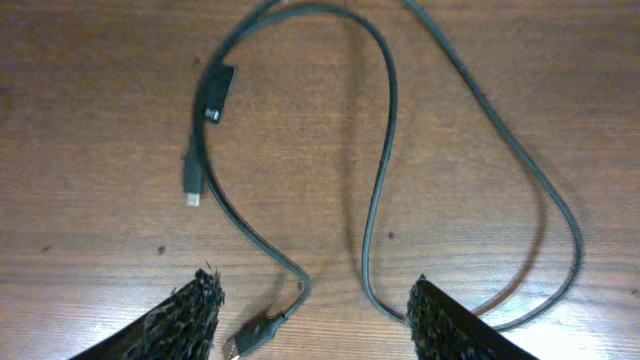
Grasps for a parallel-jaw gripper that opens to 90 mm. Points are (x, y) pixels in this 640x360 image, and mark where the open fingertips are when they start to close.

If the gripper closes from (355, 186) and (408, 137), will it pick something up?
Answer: No

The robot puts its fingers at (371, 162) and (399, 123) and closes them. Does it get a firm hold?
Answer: No

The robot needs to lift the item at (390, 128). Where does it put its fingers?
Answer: [[362, 138], [409, 146]]

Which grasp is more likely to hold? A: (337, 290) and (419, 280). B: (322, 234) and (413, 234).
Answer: B

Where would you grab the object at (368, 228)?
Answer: [[345, 233], [389, 237]]

